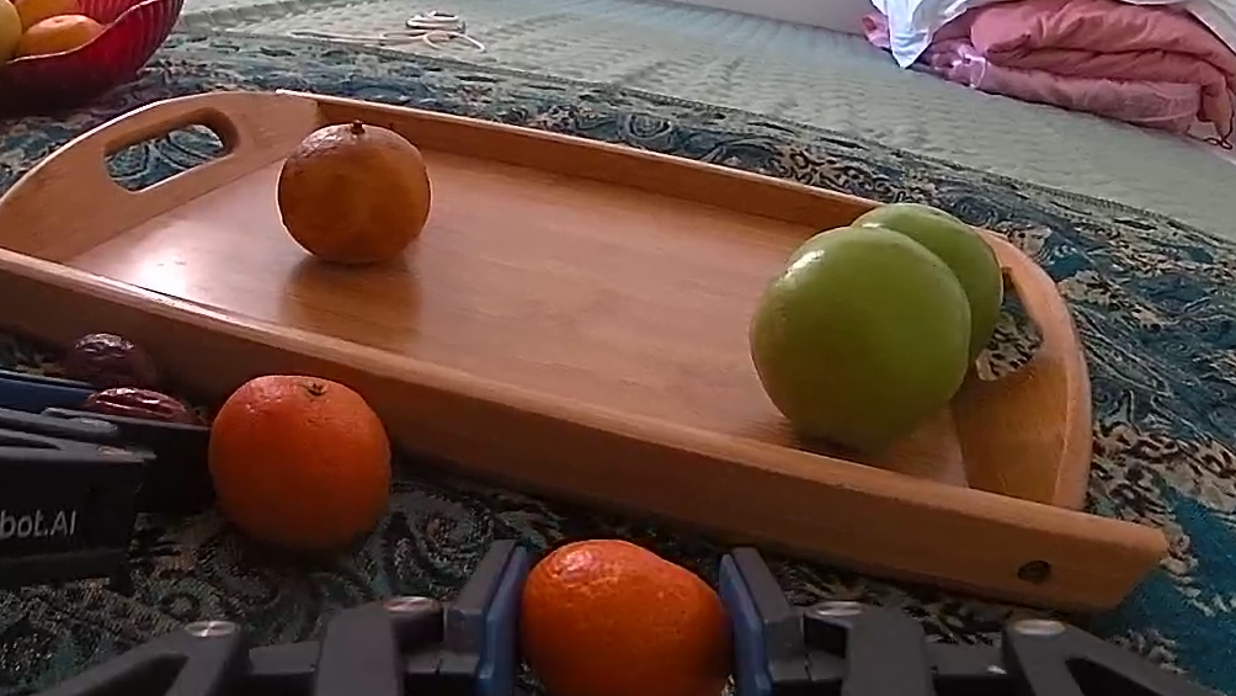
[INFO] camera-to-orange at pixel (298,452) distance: 0.17 metres
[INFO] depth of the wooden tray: 0.28 metres
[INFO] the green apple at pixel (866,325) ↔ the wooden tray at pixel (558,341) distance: 0.10 metres
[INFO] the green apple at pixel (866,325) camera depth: 0.22 metres
